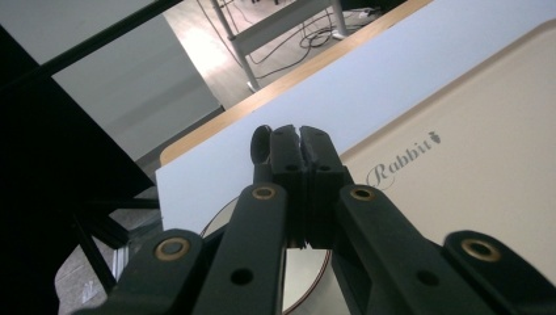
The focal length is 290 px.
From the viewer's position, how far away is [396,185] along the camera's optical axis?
29.4 centimetres

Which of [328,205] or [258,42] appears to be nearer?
[328,205]

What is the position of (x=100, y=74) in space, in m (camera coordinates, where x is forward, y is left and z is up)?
(1.558, 0.981, 0.461)

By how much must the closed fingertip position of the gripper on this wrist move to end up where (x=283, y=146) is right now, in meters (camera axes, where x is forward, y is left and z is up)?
(-0.001, 0.003, 0.000)

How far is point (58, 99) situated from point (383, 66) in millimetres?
1186

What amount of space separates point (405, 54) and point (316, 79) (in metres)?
0.15

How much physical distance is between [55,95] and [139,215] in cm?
72.9

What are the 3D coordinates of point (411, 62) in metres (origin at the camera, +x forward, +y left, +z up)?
(0.448, -0.210, 0.151)

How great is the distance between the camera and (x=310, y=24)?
109.18 inches

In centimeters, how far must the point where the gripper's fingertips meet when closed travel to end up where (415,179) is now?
23.0

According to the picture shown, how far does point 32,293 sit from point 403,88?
1.34 meters

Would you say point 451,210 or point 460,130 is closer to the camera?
point 451,210

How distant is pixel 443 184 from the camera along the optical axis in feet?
0.91

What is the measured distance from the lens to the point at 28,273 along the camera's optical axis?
102.7 centimetres

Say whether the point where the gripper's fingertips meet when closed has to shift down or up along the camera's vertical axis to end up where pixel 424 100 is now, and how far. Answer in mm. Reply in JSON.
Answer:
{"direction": "up", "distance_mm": 67}

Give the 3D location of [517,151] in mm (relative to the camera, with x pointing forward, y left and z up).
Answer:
(272, -230, 6)

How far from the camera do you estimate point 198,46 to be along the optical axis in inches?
138.47

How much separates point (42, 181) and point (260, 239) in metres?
1.39

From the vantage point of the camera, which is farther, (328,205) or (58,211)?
(58,211)

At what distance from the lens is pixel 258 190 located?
0.265 ft

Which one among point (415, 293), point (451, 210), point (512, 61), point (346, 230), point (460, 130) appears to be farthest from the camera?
point (512, 61)

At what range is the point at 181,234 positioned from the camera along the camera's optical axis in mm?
66

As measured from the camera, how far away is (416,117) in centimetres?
35.1

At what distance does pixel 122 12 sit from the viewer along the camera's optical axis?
1.46 metres

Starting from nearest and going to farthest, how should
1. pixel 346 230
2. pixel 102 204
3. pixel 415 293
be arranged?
1. pixel 415 293
2. pixel 346 230
3. pixel 102 204

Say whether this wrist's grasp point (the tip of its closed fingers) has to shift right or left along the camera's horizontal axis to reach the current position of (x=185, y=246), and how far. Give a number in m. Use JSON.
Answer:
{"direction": "left", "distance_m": 0.025}

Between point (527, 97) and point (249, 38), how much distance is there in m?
1.89
